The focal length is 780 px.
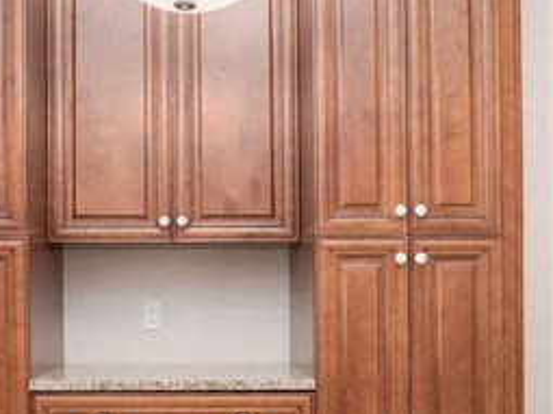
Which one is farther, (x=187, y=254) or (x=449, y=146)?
(x=187, y=254)

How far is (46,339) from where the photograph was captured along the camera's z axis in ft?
9.04

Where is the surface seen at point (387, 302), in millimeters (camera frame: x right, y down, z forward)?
(351, 308, 2502)

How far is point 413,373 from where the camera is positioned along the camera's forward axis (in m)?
2.48

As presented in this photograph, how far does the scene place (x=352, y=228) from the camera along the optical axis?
2.52m

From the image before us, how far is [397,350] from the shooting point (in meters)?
2.49

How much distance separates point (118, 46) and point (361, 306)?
4.06ft

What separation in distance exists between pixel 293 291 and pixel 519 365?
0.89 m

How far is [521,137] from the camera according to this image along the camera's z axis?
2.56m

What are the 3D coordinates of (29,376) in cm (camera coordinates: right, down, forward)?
(-80, 55, 247)

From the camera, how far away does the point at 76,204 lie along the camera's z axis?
2.72 m

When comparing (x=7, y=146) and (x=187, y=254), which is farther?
(x=187, y=254)

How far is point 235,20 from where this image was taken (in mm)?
2812

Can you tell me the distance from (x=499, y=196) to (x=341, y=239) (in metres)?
0.52

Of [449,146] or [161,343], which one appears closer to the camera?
[449,146]

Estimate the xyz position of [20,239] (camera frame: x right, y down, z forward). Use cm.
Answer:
(-83, 11, 249)

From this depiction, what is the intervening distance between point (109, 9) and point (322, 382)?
148cm

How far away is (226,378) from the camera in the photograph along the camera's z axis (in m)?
2.54

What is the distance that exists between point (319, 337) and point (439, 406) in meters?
0.44

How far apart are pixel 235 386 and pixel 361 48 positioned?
1.16 m

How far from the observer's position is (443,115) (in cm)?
256
